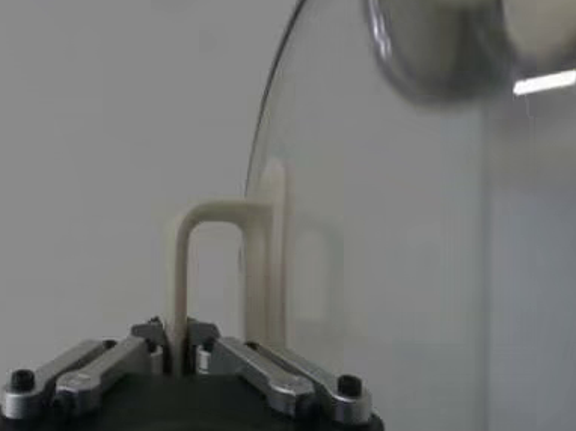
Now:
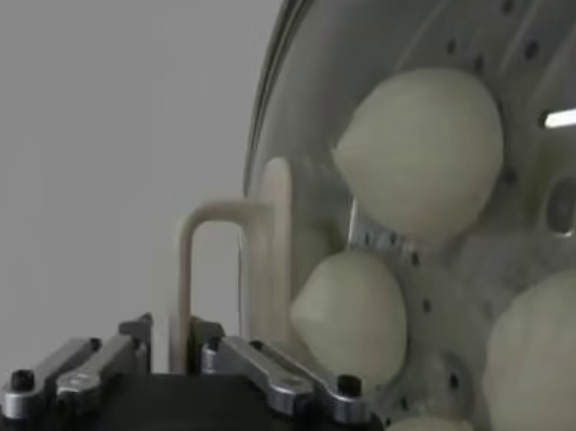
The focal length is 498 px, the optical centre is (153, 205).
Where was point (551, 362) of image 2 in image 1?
out of view
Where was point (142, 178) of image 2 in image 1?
out of view
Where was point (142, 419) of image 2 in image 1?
on the gripper
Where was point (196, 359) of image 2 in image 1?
on the gripper
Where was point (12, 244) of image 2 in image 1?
[118, 25]
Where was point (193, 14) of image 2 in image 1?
out of view
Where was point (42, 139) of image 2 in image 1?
out of view
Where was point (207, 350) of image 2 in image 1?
on the gripper
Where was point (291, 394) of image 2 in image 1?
on the gripper
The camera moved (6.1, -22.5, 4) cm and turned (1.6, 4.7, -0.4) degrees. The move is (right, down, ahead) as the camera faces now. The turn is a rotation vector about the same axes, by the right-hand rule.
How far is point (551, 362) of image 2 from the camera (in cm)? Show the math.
In image 1: out of view, so can't triangulate
Depth by eye ≈ 12.2 cm
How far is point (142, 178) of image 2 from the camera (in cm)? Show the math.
In image 1: out of view, so can't triangulate
Depth by eye ≈ 51.2 cm
